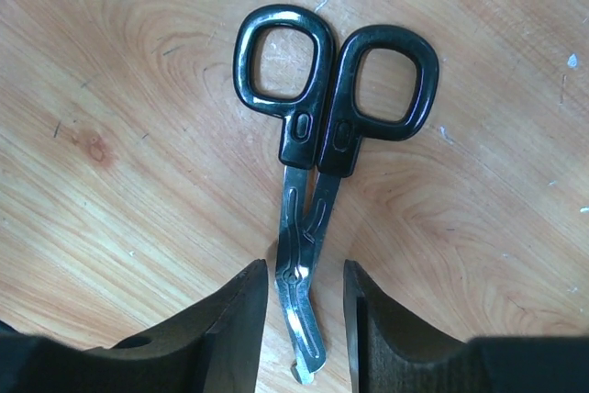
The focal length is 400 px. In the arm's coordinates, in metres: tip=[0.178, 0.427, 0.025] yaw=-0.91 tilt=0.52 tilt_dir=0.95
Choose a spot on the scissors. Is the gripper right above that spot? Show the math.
Scissors: at (327, 126)
Going straight down, the gripper lands at: (304, 269)
Error right in the image ≈ 0.008 m
Error up in the image ≈ 0.053 m
Image right, in the arm's axes = (cos(yaw), sin(yaw)) = (cos(-0.91), sin(-0.91)) = (0.614, -0.790)
Image up, in the arm's axes = (-sin(yaw), cos(yaw)) = (0.790, 0.614)
Move = error right × image right + error up × image up = 0.008 × (0.614, -0.790) + 0.053 × (0.790, 0.614) = (0.047, 0.026) m
Target = tip + move = (0.178, 0.427) + (0.047, 0.026) = (0.225, 0.453) m
Distance to move = √(0.047² + 0.026²) = 0.054 m
Lined up (within 0.02 m)? 0.054 ≥ 0.02, so no
